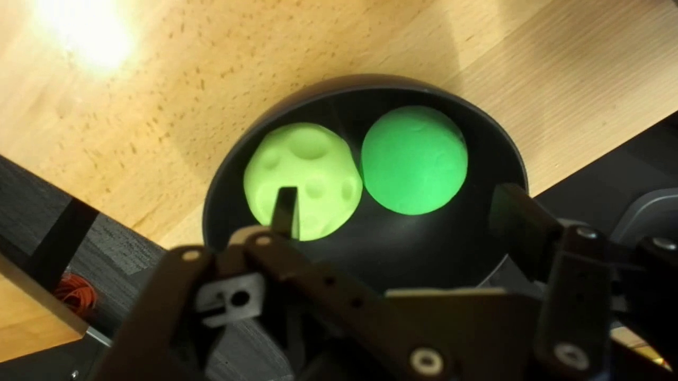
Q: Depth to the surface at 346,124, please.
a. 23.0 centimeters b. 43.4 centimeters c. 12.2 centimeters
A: a.
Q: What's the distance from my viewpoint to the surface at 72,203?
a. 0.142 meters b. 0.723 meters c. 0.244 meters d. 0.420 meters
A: b.
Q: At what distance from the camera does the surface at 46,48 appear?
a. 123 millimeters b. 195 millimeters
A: b.
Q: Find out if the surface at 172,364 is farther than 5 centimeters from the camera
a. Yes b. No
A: a.
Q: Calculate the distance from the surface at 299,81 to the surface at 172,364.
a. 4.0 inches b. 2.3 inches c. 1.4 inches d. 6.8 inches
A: d.
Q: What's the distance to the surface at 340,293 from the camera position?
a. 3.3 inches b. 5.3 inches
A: a.
